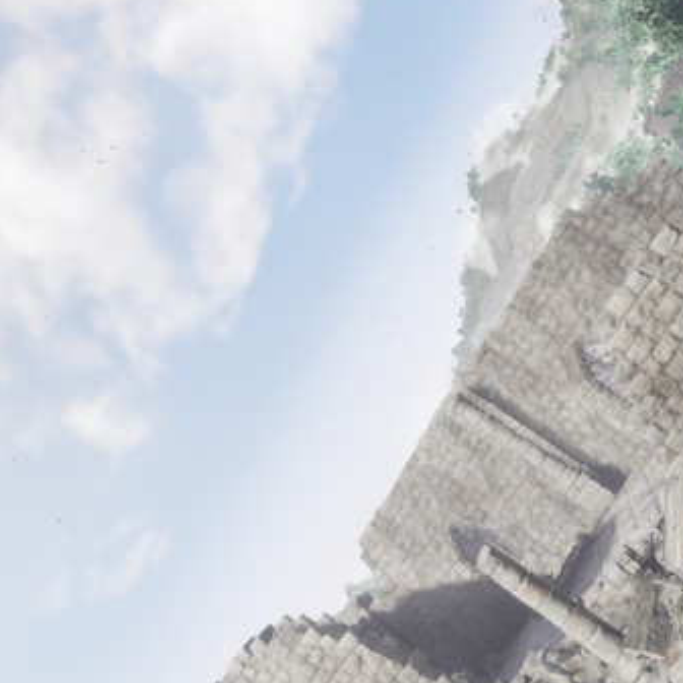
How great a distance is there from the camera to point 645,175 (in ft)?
72.4

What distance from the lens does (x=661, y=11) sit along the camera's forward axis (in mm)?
28848

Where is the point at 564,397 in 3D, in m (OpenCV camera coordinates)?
(8.04, 2.16, 23.05)

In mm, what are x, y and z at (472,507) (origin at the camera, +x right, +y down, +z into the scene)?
(5080, 6476, 24114)

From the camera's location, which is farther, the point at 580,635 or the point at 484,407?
the point at 484,407

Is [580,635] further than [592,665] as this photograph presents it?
No

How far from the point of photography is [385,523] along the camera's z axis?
25.3m

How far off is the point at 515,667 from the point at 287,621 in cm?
805

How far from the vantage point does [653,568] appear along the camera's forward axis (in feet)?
40.6

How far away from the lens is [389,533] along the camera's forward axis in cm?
2525

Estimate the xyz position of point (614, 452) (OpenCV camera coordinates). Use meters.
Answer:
(9.73, 4.06, 22.46)

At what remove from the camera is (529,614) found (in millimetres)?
22747

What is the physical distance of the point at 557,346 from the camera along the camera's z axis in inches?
912

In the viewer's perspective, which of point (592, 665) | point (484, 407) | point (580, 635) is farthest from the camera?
point (484, 407)

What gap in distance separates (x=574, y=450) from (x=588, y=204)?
8529mm

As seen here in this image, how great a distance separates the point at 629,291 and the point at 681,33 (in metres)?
20.1

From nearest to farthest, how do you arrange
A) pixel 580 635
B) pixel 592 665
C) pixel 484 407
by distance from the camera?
pixel 580 635, pixel 592 665, pixel 484 407

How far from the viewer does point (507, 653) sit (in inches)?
857

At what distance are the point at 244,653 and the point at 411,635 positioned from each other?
10581mm

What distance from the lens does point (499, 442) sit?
23.5 m

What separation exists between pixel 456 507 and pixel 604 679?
12.5 m

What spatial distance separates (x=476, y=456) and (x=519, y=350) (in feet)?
13.9
